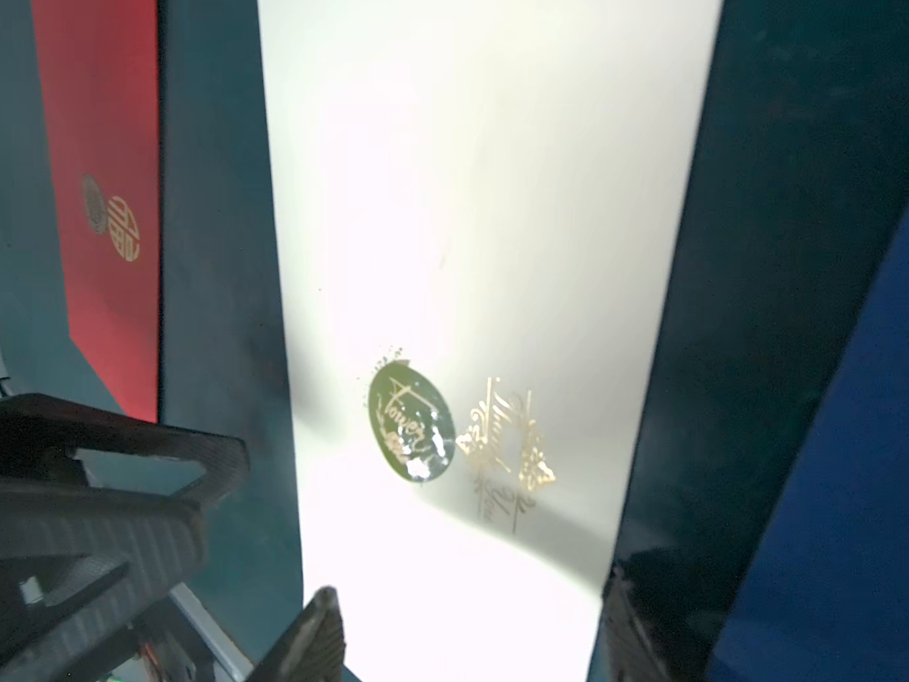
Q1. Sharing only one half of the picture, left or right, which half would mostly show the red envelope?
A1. left

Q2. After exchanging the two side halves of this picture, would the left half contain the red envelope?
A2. no

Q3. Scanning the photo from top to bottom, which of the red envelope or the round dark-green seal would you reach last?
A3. the round dark-green seal

